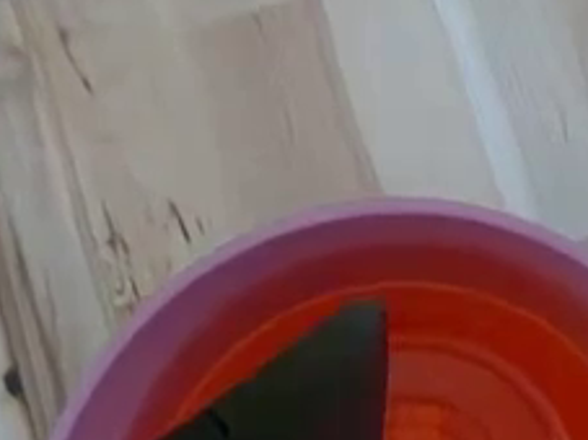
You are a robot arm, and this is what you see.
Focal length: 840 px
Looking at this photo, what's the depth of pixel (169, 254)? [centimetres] 29.3 cm
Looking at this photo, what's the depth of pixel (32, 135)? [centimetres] 30.5 cm
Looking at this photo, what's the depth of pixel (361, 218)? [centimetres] 18.6 cm
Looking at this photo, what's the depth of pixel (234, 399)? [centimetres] 7.9 cm
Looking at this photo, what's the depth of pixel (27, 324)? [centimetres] 29.8 cm
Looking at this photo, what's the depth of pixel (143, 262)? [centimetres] 29.4 cm
